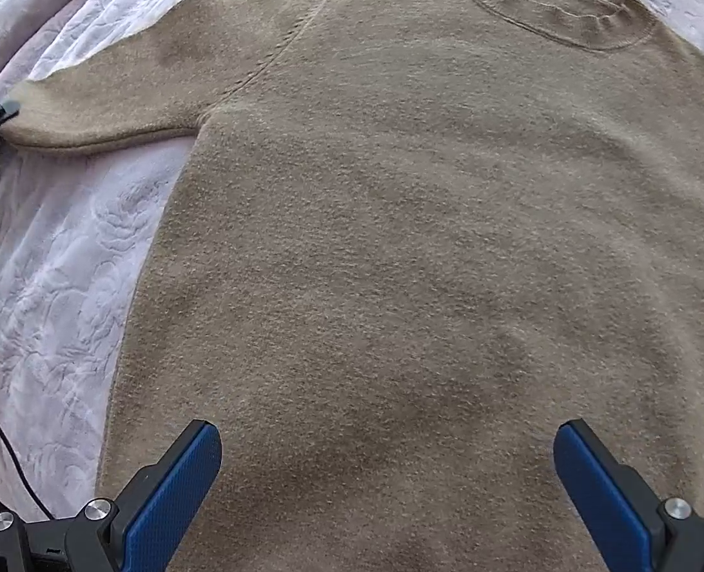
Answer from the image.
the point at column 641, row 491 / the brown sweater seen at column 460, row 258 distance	0.135 m.
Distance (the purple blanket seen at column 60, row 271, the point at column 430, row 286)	0.251 m.
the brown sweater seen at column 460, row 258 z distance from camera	0.184 m.
